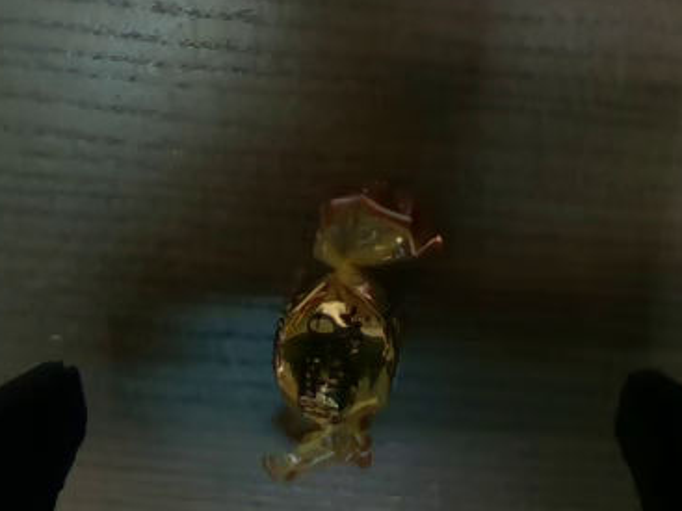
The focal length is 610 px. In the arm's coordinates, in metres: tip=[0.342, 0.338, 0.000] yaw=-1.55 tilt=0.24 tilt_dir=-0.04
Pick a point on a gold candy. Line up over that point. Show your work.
Gold candy: at (337, 335)
Where the gripper would land: (358, 369)
Gap right in the image ≈ -0.004 m
Gap up in the image ≈ 0.007 m
Image right, in the arm's axes = (cos(yaw), sin(yaw)) = (cos(-1.55), sin(-1.55)) = (0.021, -1.000)
Image up, in the arm's axes = (-sin(yaw), cos(yaw)) = (1.000, 0.021)
Move = gap right × image right + gap up × image up = -0.004 × (0.021, -1.000) + 0.007 × (1.000, 0.021) = (0.007, 0.004) m
Target = tip + move = (0.342, 0.338) + (0.007, 0.004) = (0.349, 0.342) m
Length of the move = √(0.007² + 0.004²) = 0.008 m
Lined up before the move (within 0.02 m)? 0.008 < 0.02, so yes
